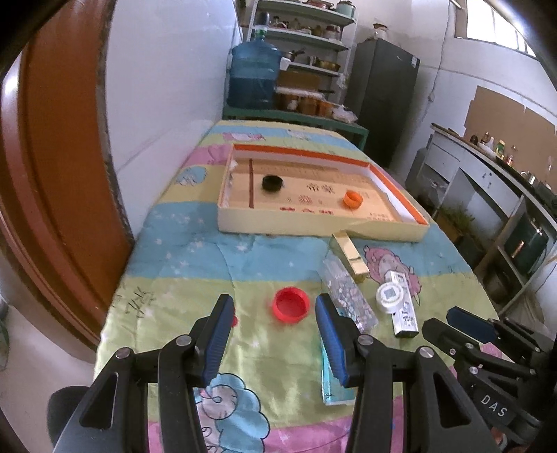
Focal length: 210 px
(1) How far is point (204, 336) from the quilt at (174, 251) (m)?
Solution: 0.146 meters
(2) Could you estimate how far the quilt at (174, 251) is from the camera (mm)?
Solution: 202 millimeters
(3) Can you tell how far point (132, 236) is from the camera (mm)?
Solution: 207 millimeters
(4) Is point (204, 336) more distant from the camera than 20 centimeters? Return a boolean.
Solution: false
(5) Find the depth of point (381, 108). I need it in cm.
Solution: 165.4 centimeters
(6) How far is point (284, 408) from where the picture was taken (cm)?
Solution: 11.3 centimeters
